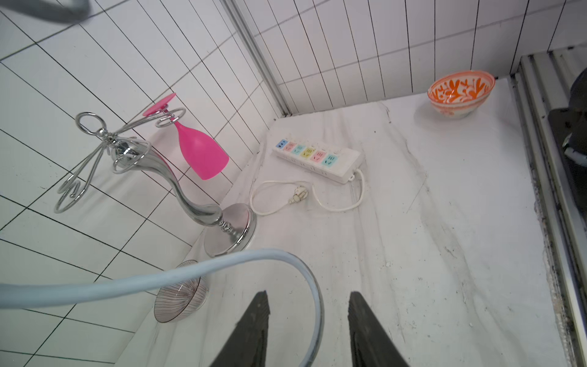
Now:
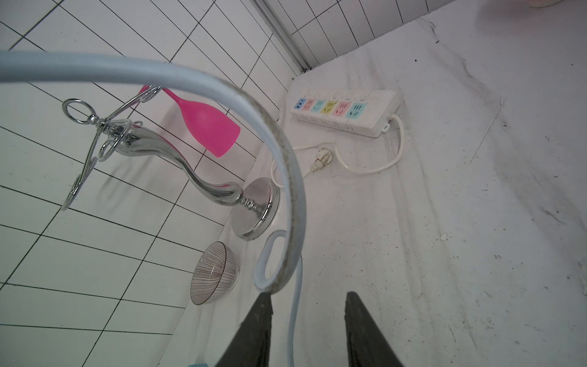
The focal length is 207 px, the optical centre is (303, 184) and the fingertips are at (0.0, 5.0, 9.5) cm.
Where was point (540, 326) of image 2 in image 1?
[441, 324]
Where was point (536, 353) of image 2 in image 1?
[439, 342]
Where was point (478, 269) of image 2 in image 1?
[408, 287]
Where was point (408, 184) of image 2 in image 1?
[365, 223]
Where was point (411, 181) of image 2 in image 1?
[368, 221]
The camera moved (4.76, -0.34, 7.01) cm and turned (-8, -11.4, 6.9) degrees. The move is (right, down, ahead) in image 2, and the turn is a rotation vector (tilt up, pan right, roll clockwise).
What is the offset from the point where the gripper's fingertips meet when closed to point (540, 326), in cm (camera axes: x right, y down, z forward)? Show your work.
In image 1: (441, 324)
Lens distortion: small, but non-square pixels can throw off triangulation
Depth by eye ~ 17.0 cm
Right of the camera ~ 19.6 cm
Down from the camera ~ 11.0 cm
From the fingertips = (right, down, depth) - fingertips = (19.6, 11.0, 17.0) - (0.0, 5.0, 9.5) = (19.6, 6.0, 7.5) cm
Between the fingers? no
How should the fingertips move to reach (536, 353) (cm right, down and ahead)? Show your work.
In image 1: (439, 342)
Lens distortion: small, but non-square pixels can throw off triangulation
Depth by eye ~ 16.5 cm
Right of the camera ~ 18.7 cm
Down from the camera ~ 12.7 cm
From the fingertips = (right, down, depth) - fingertips = (18.7, 12.7, 16.5) - (0.0, 5.0, 9.5) = (18.7, 7.7, 7.0) cm
Between the fingers? no
